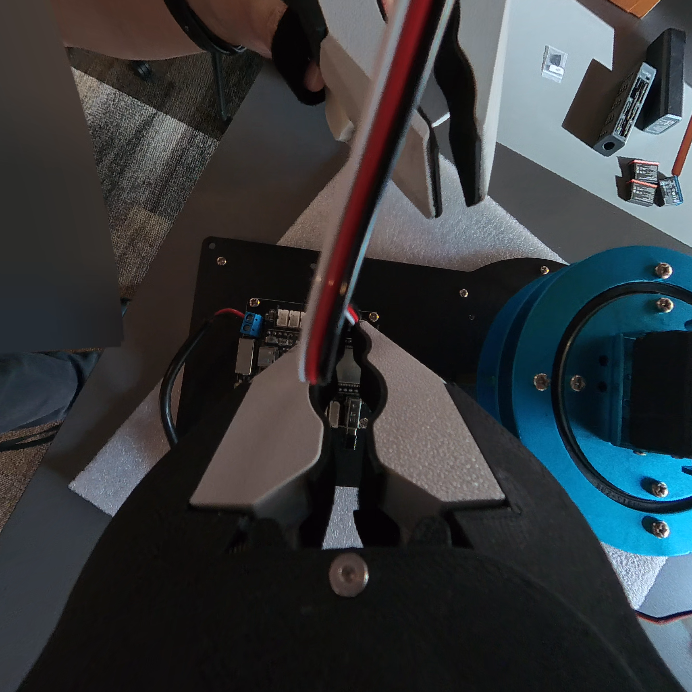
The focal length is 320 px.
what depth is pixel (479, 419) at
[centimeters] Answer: 8.2
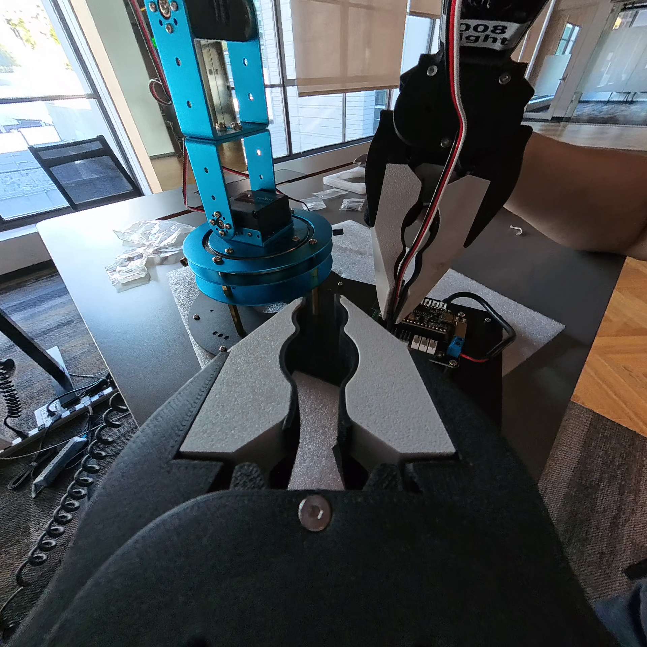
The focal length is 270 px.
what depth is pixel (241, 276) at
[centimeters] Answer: 18.9
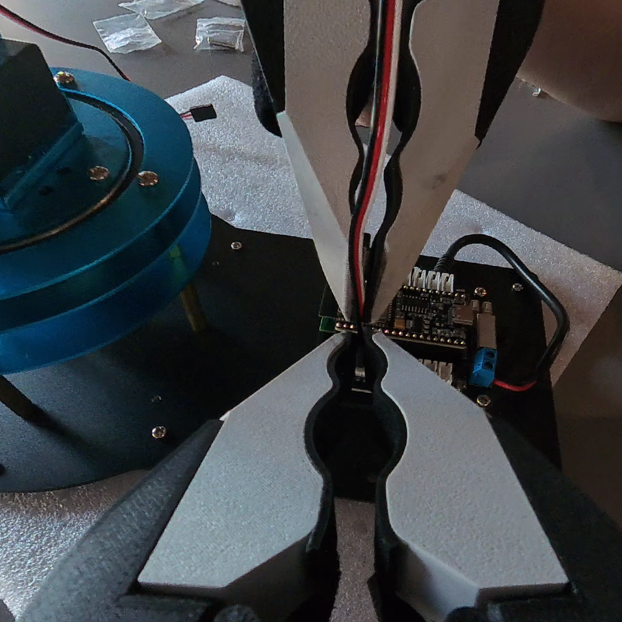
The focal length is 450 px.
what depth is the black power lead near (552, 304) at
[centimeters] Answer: 19.4
